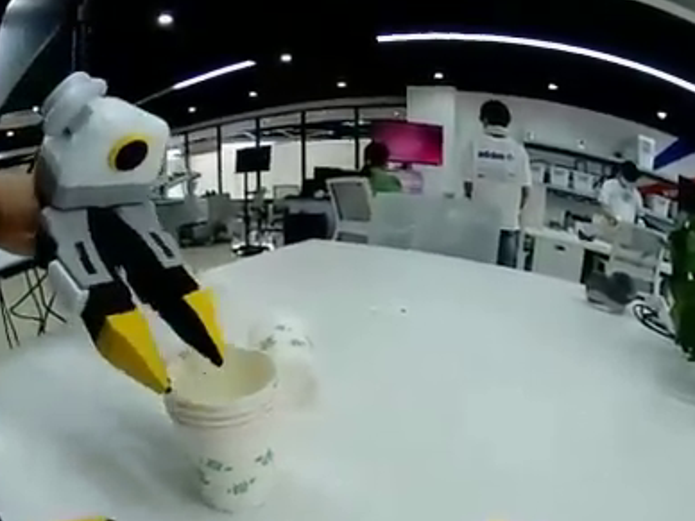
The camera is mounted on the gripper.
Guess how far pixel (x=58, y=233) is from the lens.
16.7cm
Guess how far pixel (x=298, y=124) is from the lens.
489.2cm
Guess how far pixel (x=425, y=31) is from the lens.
316.9cm
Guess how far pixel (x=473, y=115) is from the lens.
468.6cm
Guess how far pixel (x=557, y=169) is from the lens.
429.7cm
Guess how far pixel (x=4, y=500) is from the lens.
14.7cm
